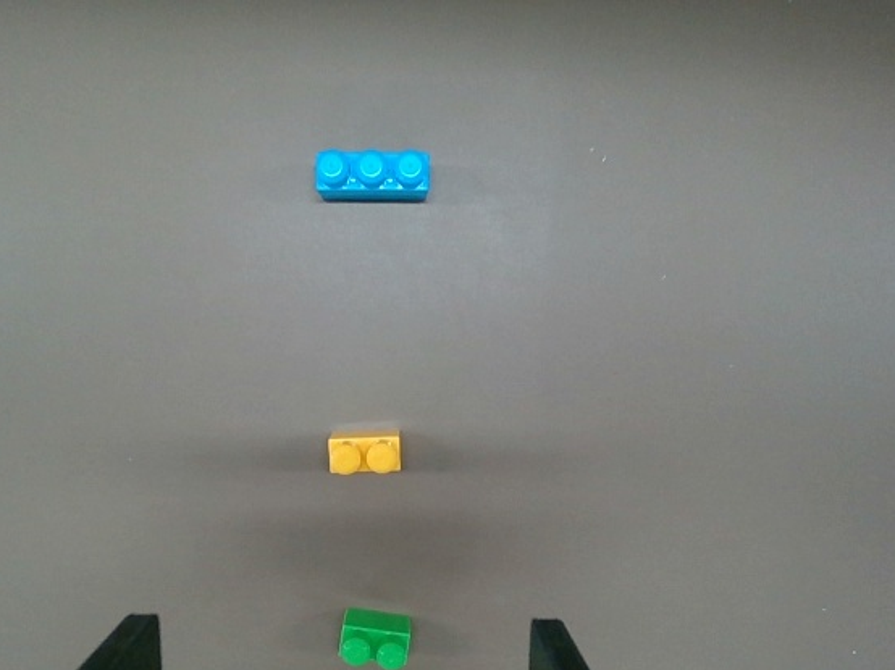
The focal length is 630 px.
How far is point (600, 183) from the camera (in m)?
0.555
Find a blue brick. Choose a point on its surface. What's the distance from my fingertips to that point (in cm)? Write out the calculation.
Where the fingertips would meet: pixel (348, 631), depth ≈ 16.4 cm
Blue brick: pixel (348, 176), depth ≈ 51.1 cm
Forward = object depth - fingertip depth = 51.1 - 16.4 = 34.7 cm
Right of the fingertips ≈ -2.2 cm
Down from the fingertips ≈ -24.0 cm
Straight-line distance = √(forward² + right² + down²) = √(34.7² + (-2.2)² + (-24.0)²) = 42.2 cm
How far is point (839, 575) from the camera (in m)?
0.598
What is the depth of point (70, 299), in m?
0.566
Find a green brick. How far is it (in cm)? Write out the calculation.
Pixel: (373, 636)
Edges: (342, 635), (409, 644)
Size in the image = √((409 - 342)² + (644 - 635)²) = 68 px
Physical size ≈ 6.1 cm
Depth = focal length · physical size / size in the image = 630 · 6.1 / 68 = 56.5 cm
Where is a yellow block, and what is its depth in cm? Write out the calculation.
Pixel: (362, 451)
Edges: (328, 452), (399, 452)
Size in the image = 399 - 328 = 71 px
Physical size ≈ 6.1 cm
Depth = focal length · physical size / size in the image = 630 · 6.1 / 71 = 54.1 cm
